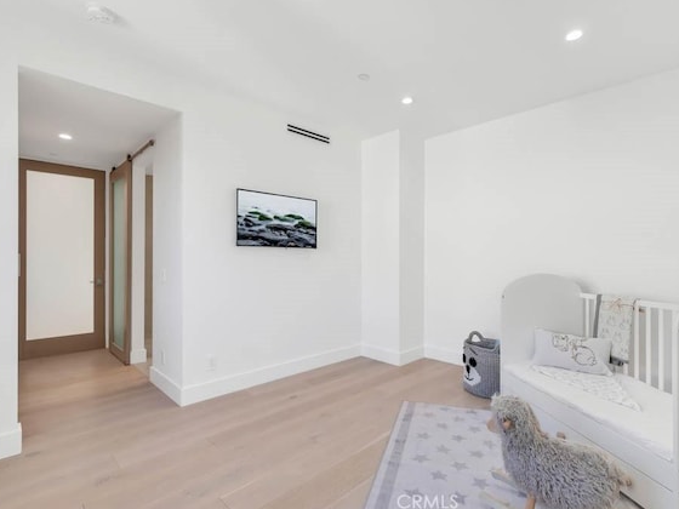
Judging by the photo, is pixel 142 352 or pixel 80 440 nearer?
pixel 80 440

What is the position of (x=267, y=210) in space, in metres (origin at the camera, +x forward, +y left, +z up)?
(3.25, 0.67, 0.41)

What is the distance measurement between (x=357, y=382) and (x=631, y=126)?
312 cm

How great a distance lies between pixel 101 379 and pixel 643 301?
15.2 feet

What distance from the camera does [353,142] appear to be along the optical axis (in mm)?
4068

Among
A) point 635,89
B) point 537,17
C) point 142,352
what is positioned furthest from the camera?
point 142,352

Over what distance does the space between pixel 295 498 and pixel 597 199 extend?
311 centimetres

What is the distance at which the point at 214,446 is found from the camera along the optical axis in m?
2.19

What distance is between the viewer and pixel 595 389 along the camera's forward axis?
201 cm

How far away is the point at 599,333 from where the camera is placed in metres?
2.54

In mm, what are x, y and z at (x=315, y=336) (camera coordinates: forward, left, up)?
(3697, 248, -869)

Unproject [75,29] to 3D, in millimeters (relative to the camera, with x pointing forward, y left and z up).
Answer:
(2200, 1631, 1394)

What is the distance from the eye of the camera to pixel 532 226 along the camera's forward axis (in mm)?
3223

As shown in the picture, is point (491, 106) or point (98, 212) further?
point (98, 212)

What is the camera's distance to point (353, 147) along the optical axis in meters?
4.07

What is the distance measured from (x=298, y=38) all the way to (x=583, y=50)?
1899 mm

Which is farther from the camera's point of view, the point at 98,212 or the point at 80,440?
the point at 98,212

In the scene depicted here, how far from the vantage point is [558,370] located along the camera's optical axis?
234 centimetres

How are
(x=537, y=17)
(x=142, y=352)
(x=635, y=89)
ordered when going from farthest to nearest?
(x=142, y=352), (x=635, y=89), (x=537, y=17)

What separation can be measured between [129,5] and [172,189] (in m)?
1.33

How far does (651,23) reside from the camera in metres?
1.99

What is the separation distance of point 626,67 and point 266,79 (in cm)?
268

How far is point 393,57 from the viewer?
244cm
